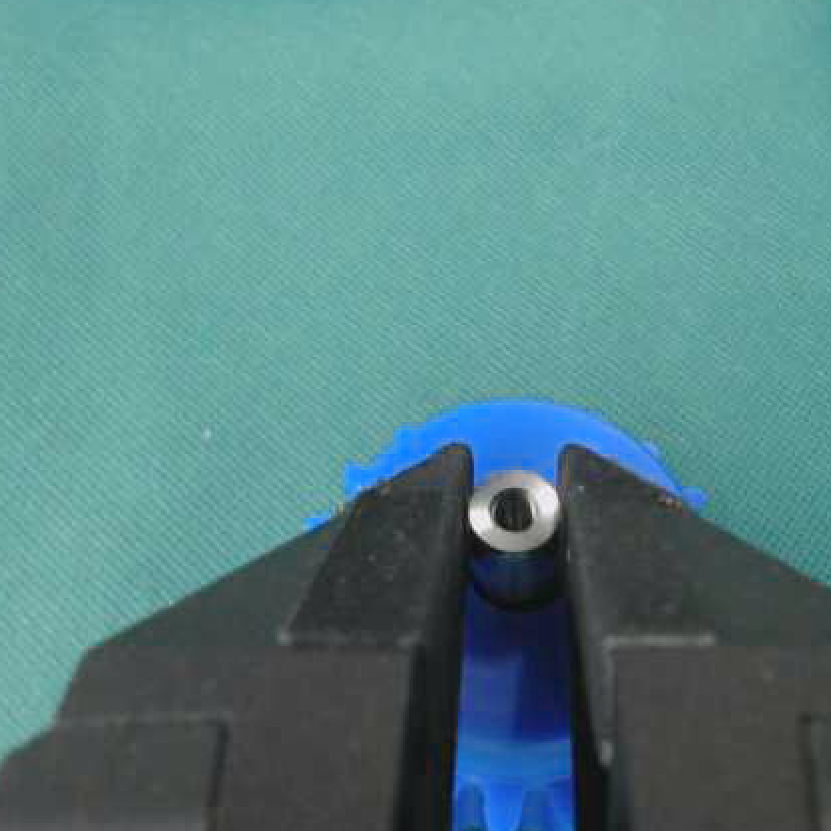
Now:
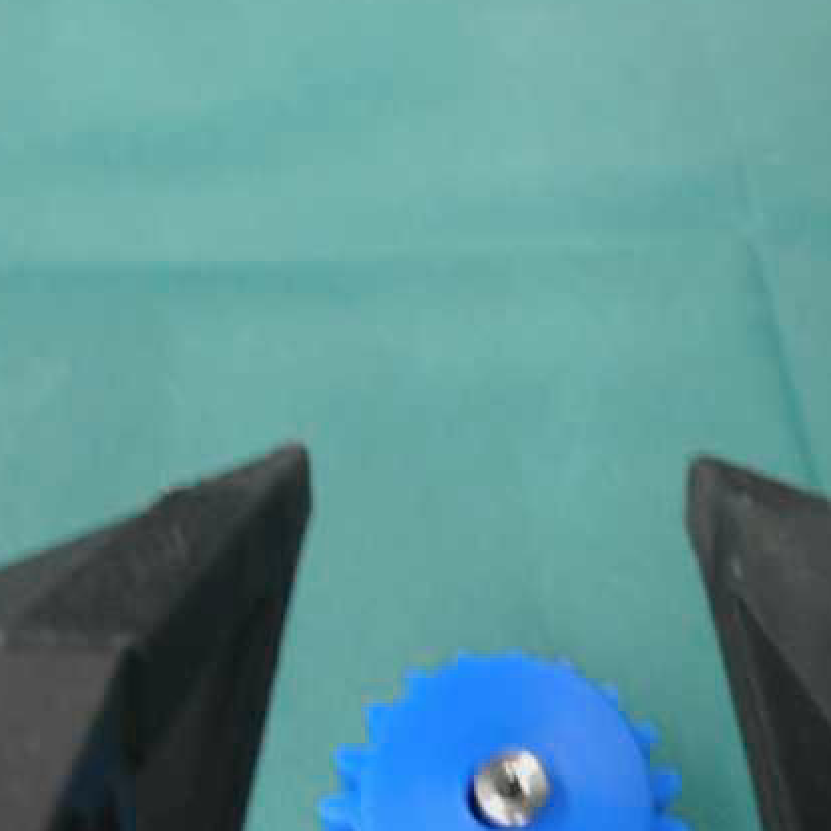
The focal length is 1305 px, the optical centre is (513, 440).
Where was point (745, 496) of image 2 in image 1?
on the gripper
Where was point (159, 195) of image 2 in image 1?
out of view
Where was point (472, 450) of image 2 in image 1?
[480, 182]
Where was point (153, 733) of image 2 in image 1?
on the gripper
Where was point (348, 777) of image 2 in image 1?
hidden
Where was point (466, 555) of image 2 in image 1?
[474, 302]
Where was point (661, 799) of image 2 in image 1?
hidden
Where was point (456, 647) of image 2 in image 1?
[463, 407]
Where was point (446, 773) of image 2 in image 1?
hidden
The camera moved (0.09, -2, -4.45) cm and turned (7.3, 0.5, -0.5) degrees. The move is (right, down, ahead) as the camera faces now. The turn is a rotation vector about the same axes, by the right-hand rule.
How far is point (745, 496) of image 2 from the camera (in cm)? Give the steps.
Match in image 1: it moves with the camera, so can't triangulate
Estimated depth ≈ 13.9 cm
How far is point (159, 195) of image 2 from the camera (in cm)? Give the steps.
Match in image 1: out of view, so can't triangulate
Estimated depth ≈ 34.7 cm
